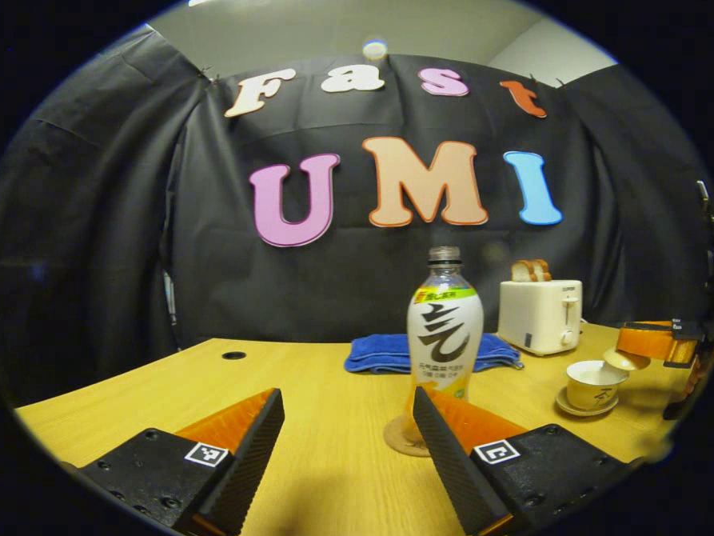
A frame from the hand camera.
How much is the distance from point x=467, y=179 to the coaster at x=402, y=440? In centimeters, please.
84.3
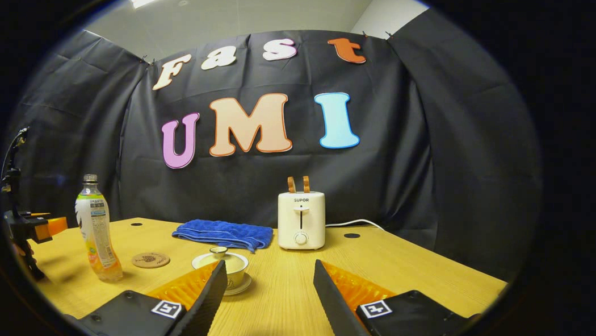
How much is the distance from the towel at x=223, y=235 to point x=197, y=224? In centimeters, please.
15.2
